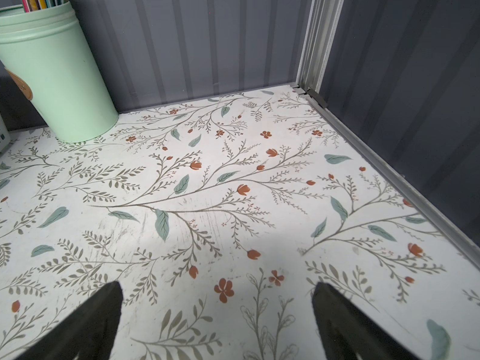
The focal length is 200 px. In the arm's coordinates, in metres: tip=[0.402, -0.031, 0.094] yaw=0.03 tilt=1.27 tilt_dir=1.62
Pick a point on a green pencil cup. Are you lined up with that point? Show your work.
Green pencil cup: pixel (38, 42)
Spot straight below the gripper: (229, 337)
Gap right in the picture ≈ -0.222 m
Gap up in the picture ≈ 0.250 m
Picture right, in the arm's axes = (cos(yaw), sin(yaw)) = (cos(0.03), sin(0.03)) = (1.000, 0.030)
Picture up, in the arm's axes = (-sin(yaw), cos(yaw)) = (-0.030, 1.000)
Move = gap right · picture right + gap up · picture up = -0.222 · (1.000, 0.030) + 0.250 · (-0.030, 1.000) = (-0.230, 0.243) m
Target = tip + move = (0.402, -0.031) + (-0.230, 0.243) = (0.172, 0.212) m
Distance to move = √((-0.230)² + 0.243²) = 0.335 m
Lined up (within 0.02 m)? 0.335 ≥ 0.02, so no
